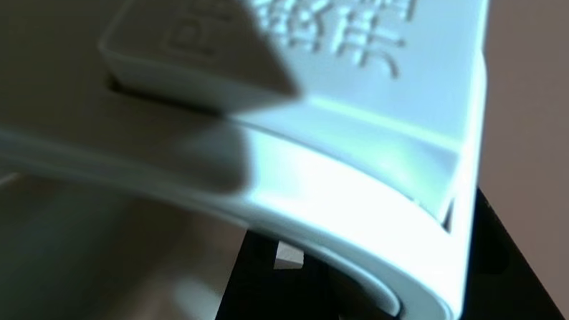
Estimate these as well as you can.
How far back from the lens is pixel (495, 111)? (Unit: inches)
17.8 inches
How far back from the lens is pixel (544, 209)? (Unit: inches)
19.1 inches
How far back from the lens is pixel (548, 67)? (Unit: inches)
15.5 inches
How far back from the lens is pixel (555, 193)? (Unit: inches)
18.3 inches
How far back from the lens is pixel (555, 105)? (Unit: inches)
16.2 inches
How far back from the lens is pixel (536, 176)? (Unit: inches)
18.4 inches
